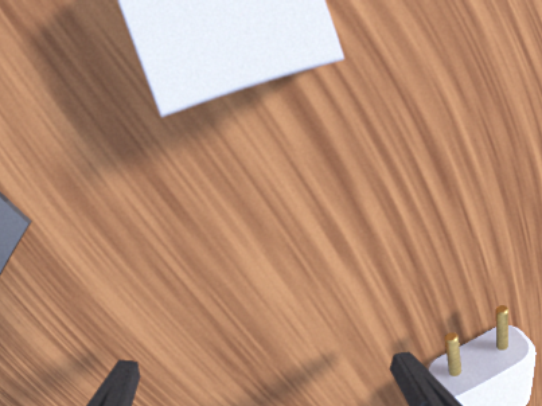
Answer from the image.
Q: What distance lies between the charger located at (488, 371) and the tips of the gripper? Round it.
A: 7 centimeters
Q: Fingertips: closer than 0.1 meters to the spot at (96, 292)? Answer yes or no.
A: yes
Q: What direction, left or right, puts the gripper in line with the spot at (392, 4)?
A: right
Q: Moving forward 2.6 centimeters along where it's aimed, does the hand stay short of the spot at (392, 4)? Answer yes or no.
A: no
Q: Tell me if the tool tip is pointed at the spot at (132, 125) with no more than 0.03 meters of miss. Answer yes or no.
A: no
